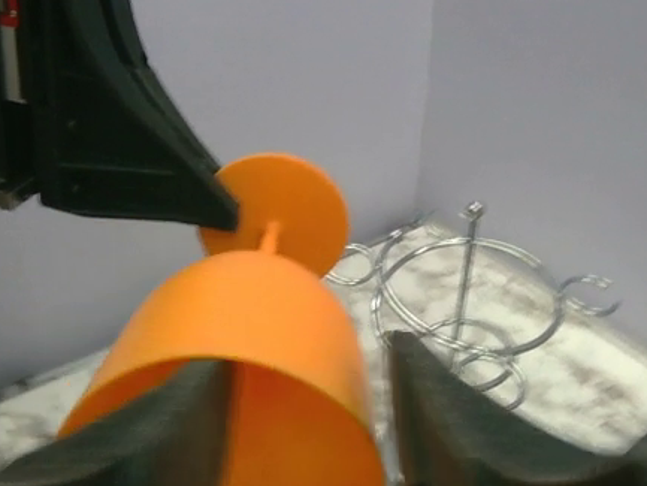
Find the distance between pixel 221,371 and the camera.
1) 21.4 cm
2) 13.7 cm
2

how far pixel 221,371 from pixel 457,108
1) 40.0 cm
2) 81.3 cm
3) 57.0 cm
2

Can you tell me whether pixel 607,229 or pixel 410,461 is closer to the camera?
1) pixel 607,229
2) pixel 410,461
2

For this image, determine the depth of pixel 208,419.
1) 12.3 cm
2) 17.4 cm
1

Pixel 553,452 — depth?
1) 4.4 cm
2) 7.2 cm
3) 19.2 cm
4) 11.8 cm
2

